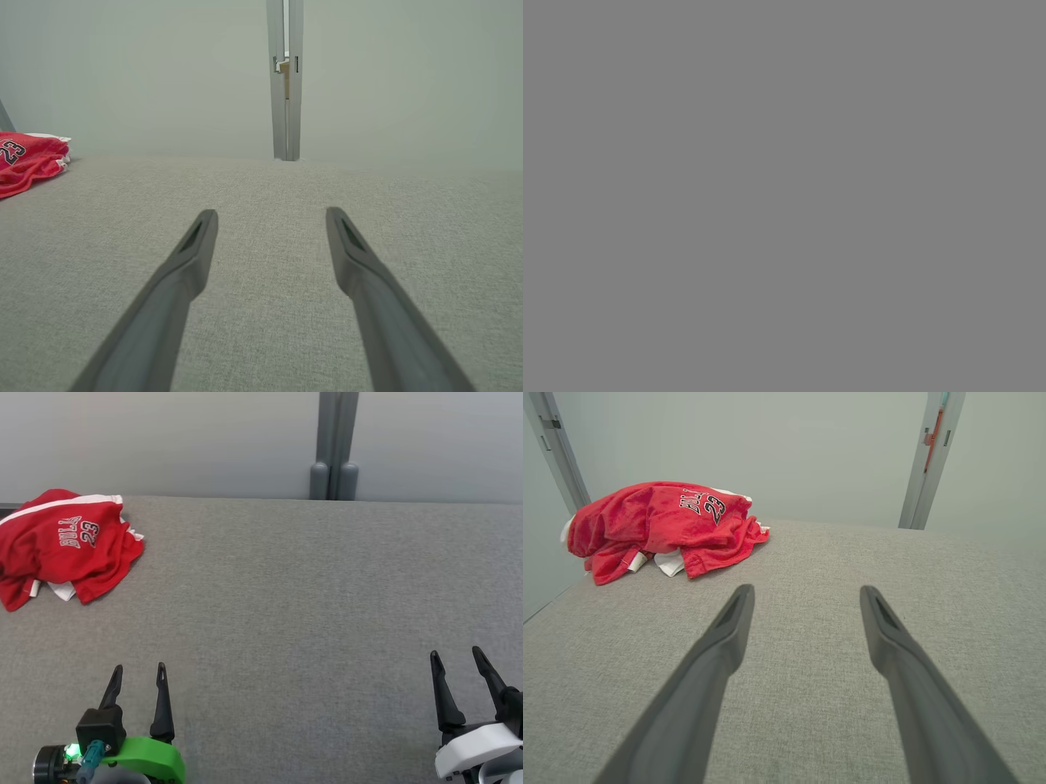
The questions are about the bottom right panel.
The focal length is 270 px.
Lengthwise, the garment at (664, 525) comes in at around 26.0 centimeters.
